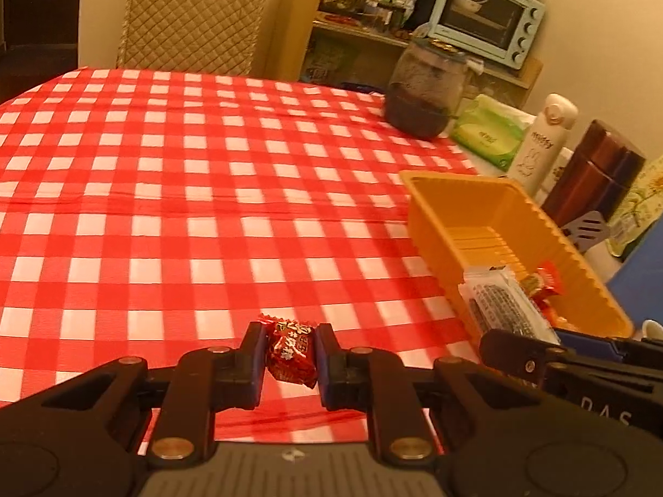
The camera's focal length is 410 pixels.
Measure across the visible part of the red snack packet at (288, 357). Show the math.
Actual size ≈ 2.2 cm
Endpoints: (285, 319), (291, 382)
Apparent size = √((291 - 285)² + (382 - 319)²) = 63 px
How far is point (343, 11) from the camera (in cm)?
114.4
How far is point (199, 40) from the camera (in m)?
1.107
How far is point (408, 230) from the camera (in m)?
0.444
